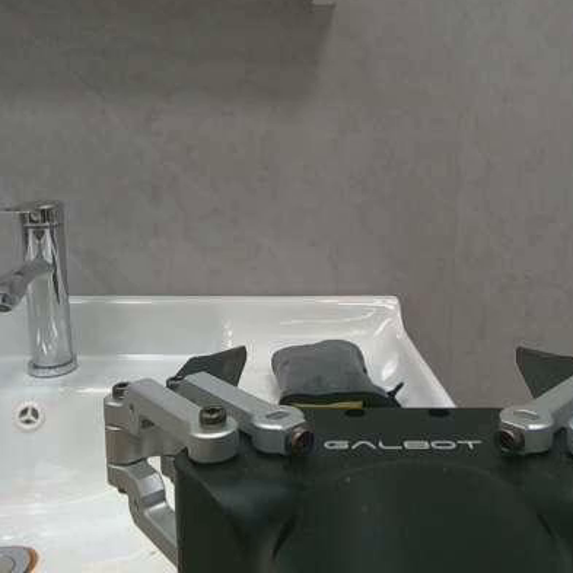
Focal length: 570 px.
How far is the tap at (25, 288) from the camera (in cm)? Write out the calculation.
Actual size ≈ 18.9 cm
Endpoints: (18, 206), (33, 375)
Size in the image = √((33 − 18)² + (375 − 206)²) = 170 px
Distance = focal length × actual size ÷ size in the image = 570 × 18.9 ÷ 170 = 63.4 cm
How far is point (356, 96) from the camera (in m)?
0.710
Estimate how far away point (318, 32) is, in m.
0.694
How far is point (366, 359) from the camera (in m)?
0.670
